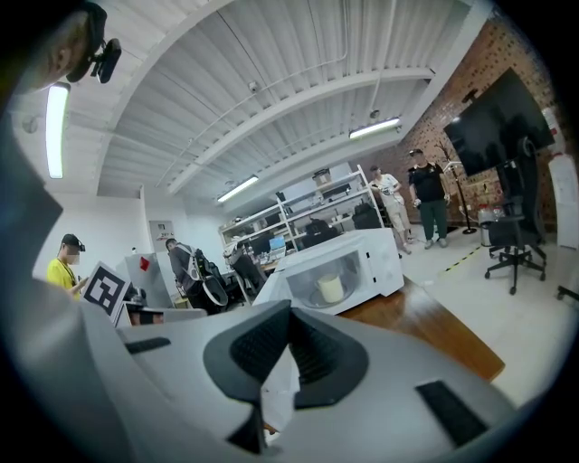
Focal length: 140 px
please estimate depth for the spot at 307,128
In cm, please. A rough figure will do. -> 234 cm
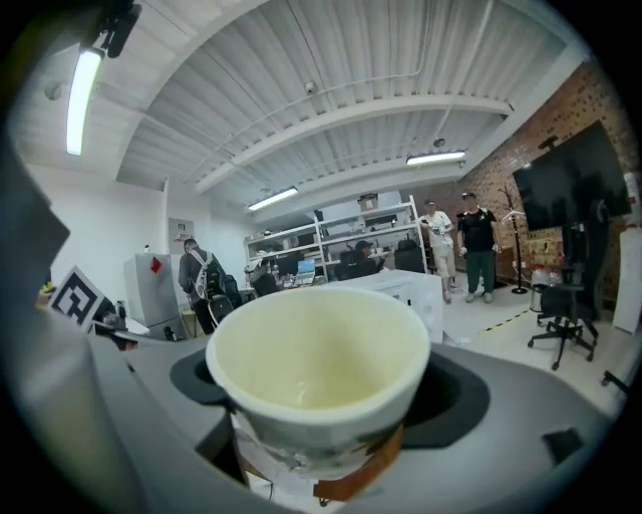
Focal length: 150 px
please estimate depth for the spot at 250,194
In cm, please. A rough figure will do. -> 329 cm
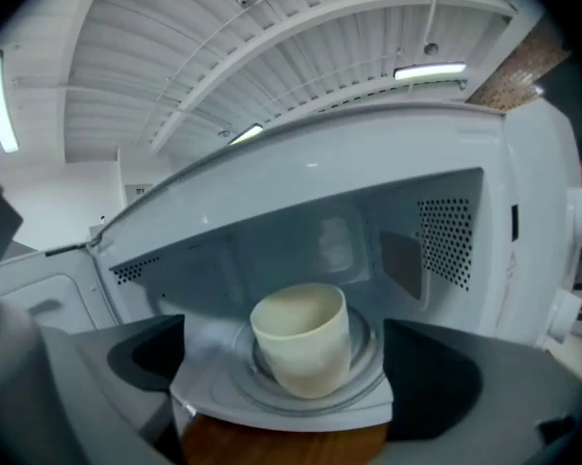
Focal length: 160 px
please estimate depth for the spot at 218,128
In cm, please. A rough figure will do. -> 244 cm
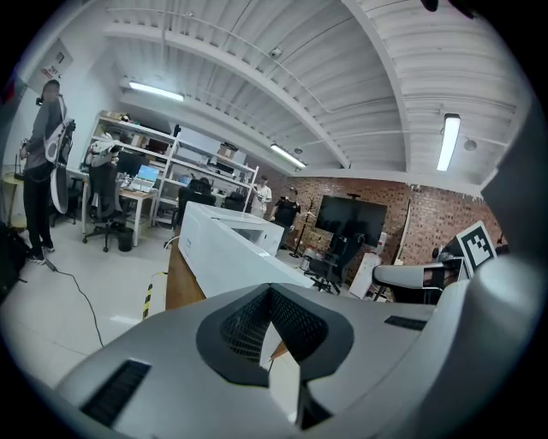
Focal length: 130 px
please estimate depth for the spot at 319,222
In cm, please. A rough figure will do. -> 254 cm
